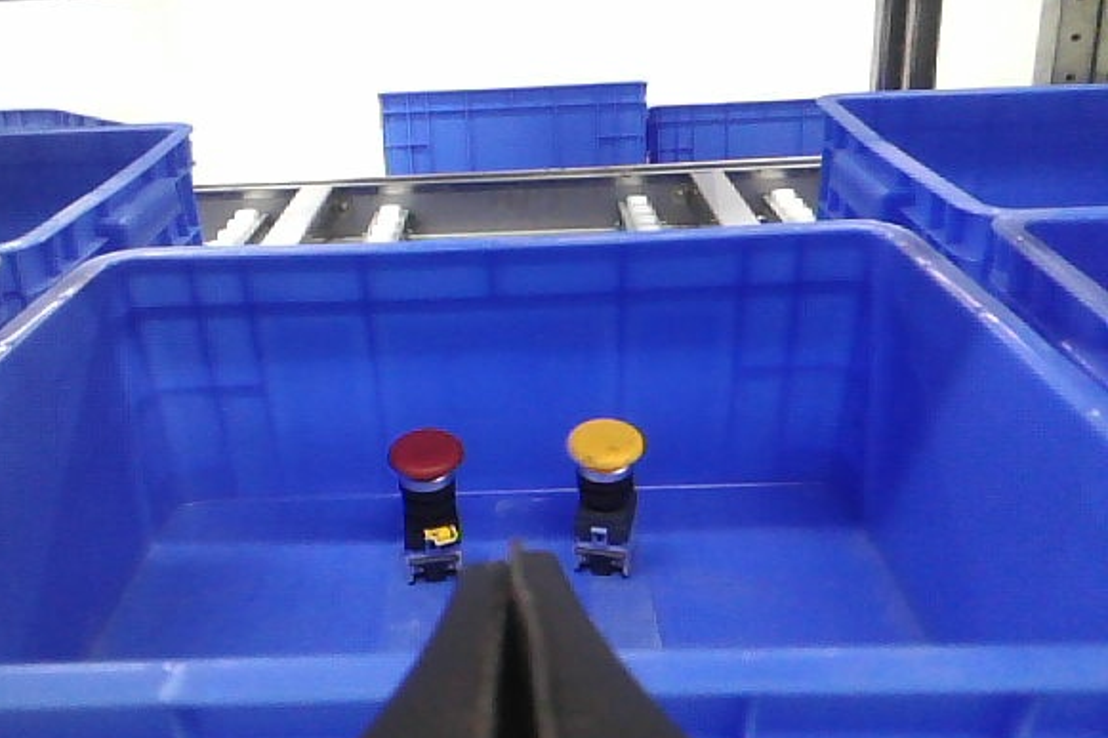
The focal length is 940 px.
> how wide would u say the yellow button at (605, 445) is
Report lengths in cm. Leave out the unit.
3.8
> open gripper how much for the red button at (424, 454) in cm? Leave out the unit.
3.7
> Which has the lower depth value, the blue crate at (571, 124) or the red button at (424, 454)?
red button
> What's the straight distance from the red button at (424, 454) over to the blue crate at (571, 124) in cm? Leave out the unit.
115.9
